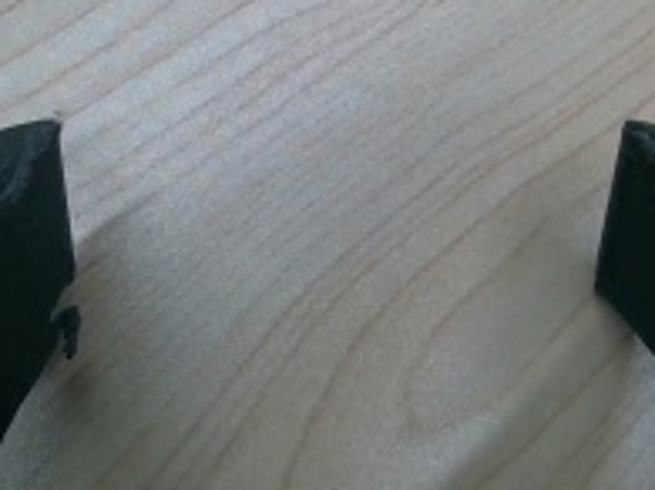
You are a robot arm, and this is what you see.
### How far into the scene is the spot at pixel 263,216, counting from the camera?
10.6 centimetres

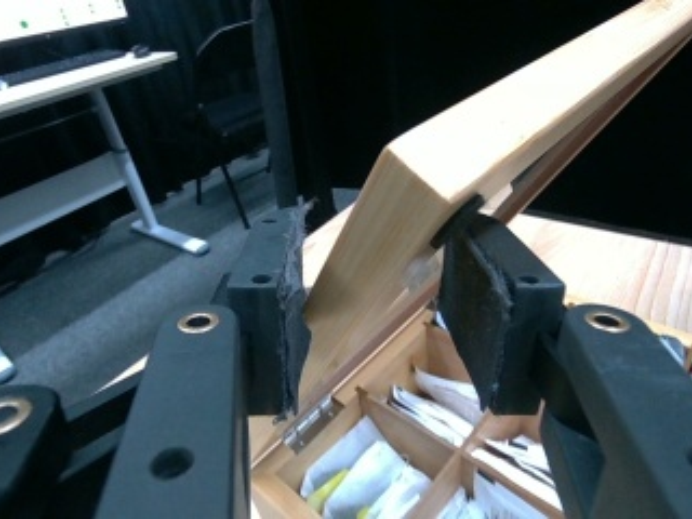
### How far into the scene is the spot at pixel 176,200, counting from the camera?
236.2 centimetres

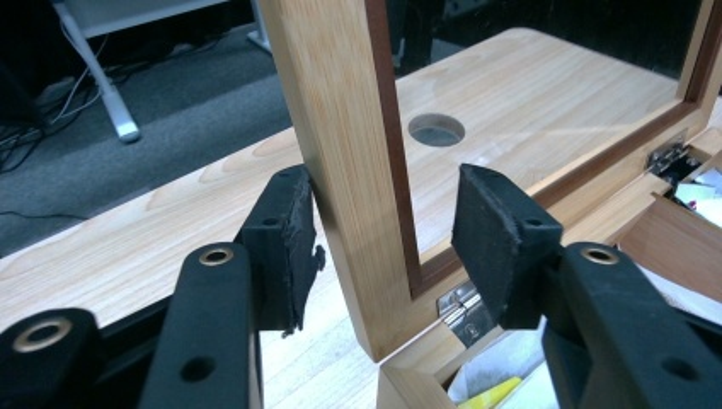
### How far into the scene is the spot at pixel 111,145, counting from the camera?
136.7 centimetres

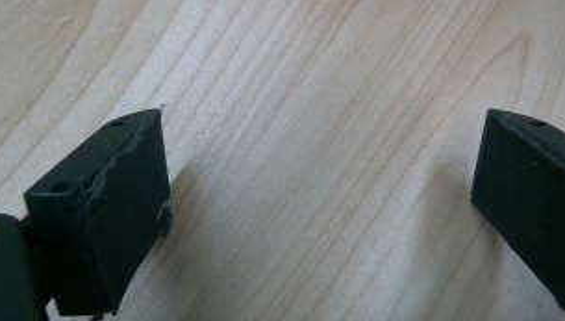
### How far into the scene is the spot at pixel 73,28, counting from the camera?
12.3 centimetres

